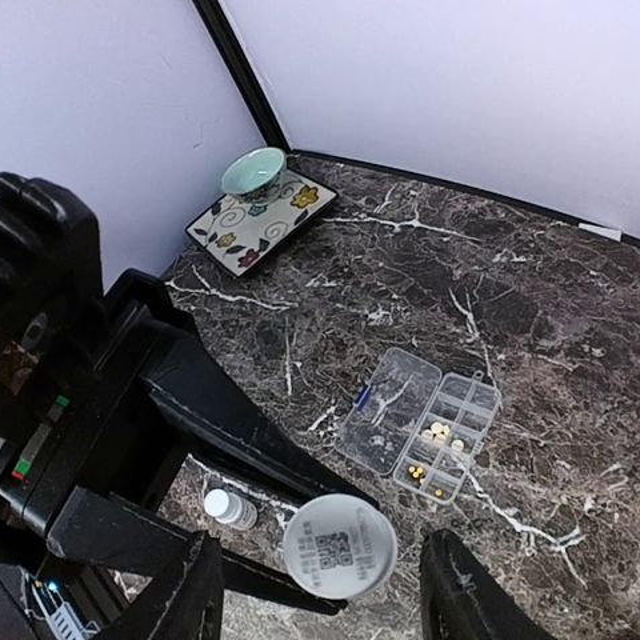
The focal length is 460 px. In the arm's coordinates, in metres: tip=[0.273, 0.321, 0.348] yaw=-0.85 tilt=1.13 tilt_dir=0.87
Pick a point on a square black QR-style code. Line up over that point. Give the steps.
Square black QR-style code: at (334, 547)
Spot straight below the gripper: (325, 555)
Error right in the picture ≈ 0.001 m
Error up in the picture ≈ 0.002 m
Picture right, in the arm's axes = (cos(yaw), sin(yaw)) = (cos(-0.85), sin(-0.85)) = (0.660, -0.751)
Picture up, in the arm's axes = (-sin(yaw), cos(yaw)) = (0.751, 0.660)
Move = error right · picture right + error up · picture up = 0.001 · (0.660, -0.751) + 0.002 · (0.751, 0.660) = (0.002, 0.001) m
Goal = tip + move = (0.273, 0.321) + (0.002, 0.001) = (0.275, 0.322) m
Distance to move = √(0.002² + 0.001²) = 0.002 m
Lined up to begin with (within 0.02 m)? 0.002 < 0.02, so yes
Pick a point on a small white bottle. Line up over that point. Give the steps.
Small white bottle: at (227, 507)
Spot straight below the gripper: (325, 555)
Error right in the picture ≈ -0.187 m
Error up in the picture ≈ 0.094 m
Picture right, in the arm's axes = (cos(yaw), sin(yaw)) = (cos(-0.85), sin(-0.85)) = (0.660, -0.751)
Picture up, in the arm's axes = (-sin(yaw), cos(yaw)) = (0.751, 0.660)
Move = error right · picture right + error up · picture up = -0.187 · (0.660, -0.751) + 0.094 · (0.751, 0.660) = (-0.053, 0.202) m
Goal = tip + move = (0.273, 0.321) + (-0.053, 0.202) = (0.220, 0.523) m
Distance to move = √((-0.053)² + 0.202²) = 0.209 m
Lined up to begin with (within 0.02 m)? 0.209 ≥ 0.02, so no
